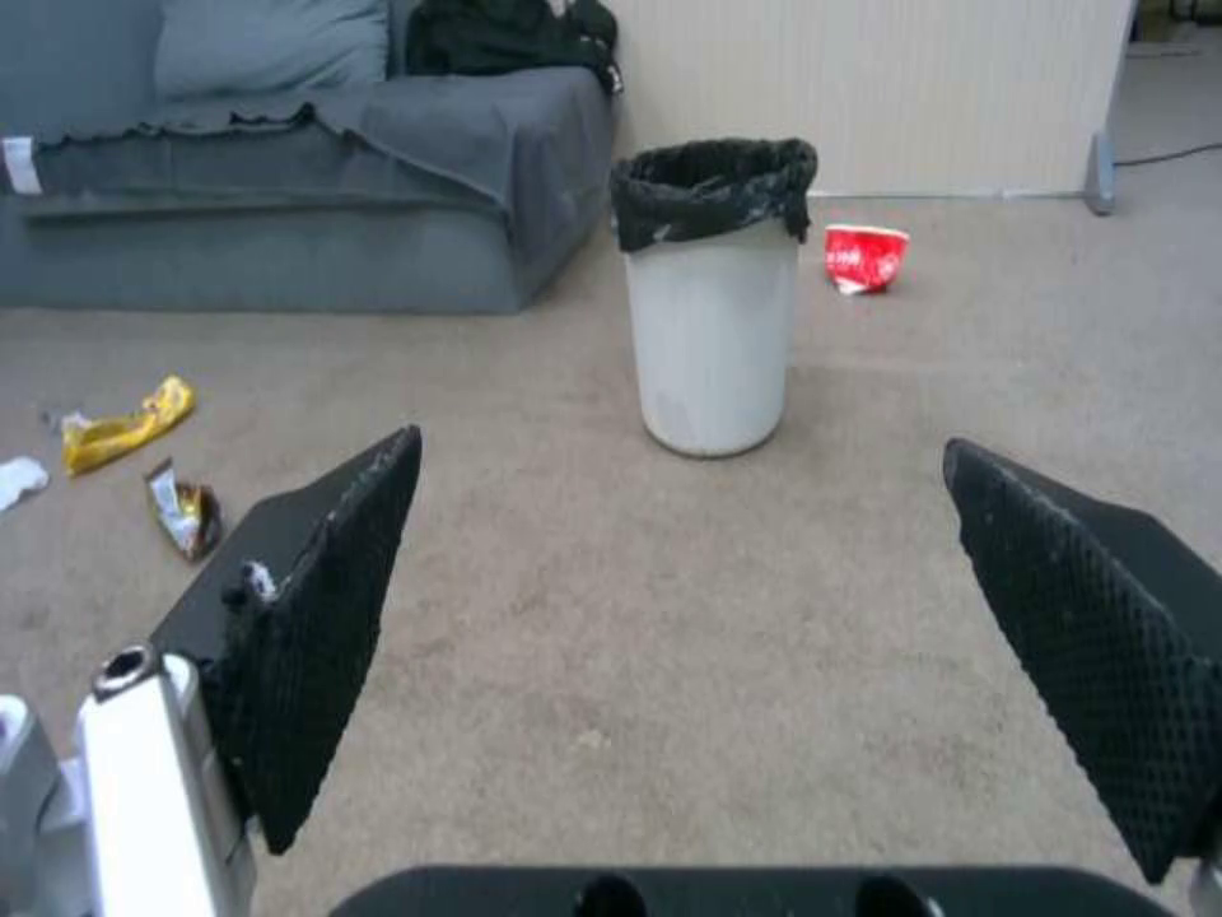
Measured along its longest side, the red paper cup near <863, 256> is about 13.4 cm.
